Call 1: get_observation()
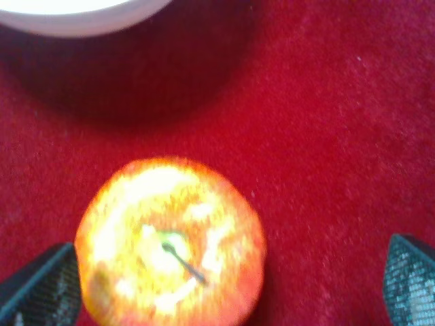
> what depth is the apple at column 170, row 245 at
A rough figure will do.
~143 mm
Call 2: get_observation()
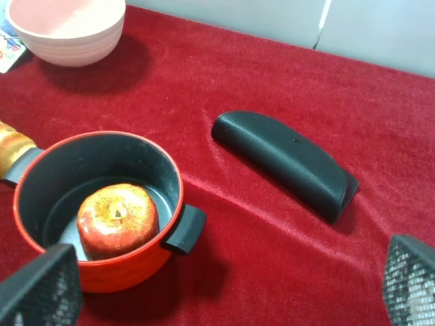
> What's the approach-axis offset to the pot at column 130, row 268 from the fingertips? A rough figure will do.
~188 mm
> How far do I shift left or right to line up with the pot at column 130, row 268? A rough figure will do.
left by 76 mm
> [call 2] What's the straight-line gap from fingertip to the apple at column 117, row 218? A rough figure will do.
~246 mm
